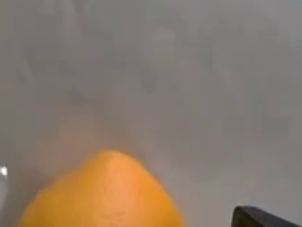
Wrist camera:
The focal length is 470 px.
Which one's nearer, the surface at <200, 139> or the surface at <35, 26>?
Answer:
The surface at <35, 26>.
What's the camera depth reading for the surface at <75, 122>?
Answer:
15.1 cm.
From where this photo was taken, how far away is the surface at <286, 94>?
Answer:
17.1 cm.
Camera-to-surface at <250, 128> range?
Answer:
16.9 cm.
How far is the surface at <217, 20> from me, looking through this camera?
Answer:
16.0 cm.
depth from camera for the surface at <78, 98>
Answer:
15.1 cm.
